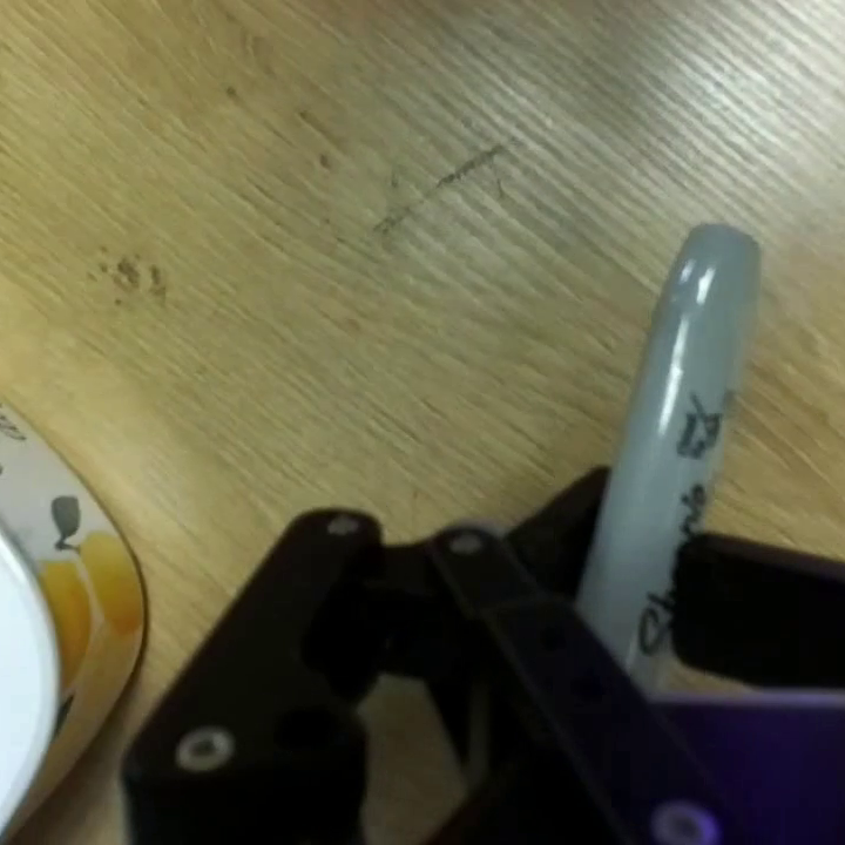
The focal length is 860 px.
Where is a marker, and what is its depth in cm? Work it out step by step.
Pixel: (676, 435)
Edges: (620, 440), (716, 465)
Apparent size = √((716 - 620)² + (465 - 440)²) = 99 px
Physical size ≈ 1.6 cm
Depth = focal length × physical size / apparent size = 860 × 1.6 / 99 = 13.9 cm
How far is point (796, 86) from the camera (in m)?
0.240
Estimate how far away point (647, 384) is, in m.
0.142
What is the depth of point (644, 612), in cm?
13.5
